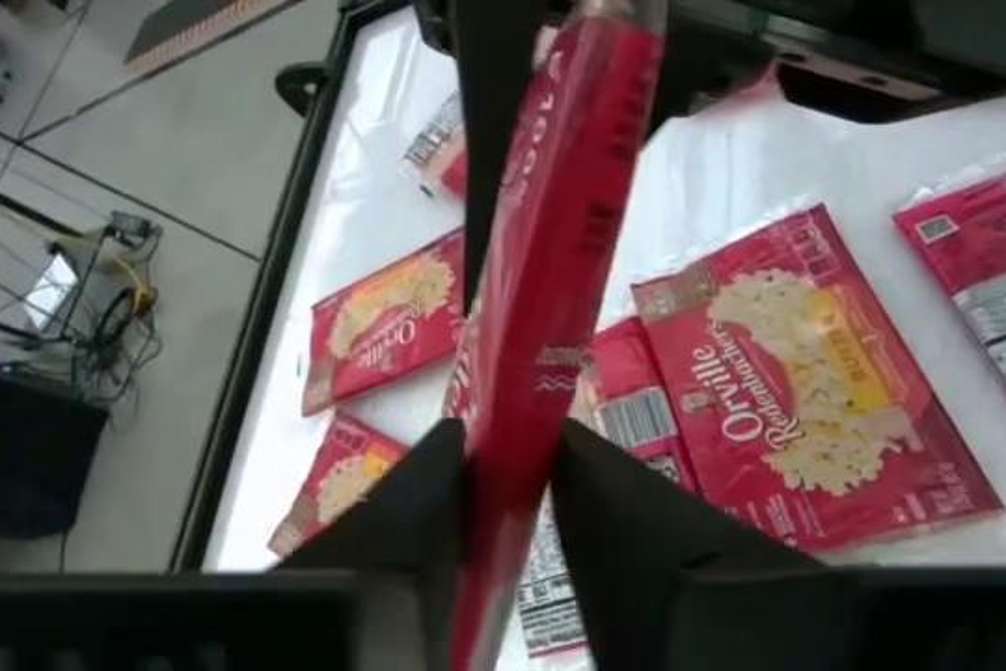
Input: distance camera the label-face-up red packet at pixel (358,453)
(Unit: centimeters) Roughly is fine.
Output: About 40 cm
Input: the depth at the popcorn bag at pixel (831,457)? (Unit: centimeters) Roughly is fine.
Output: About 26 cm
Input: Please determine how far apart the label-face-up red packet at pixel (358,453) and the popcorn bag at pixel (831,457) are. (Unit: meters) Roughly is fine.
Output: About 0.27 m
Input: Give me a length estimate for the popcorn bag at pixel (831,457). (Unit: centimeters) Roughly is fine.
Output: About 15 cm
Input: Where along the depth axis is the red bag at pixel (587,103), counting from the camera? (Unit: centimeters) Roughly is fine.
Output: About 8 cm
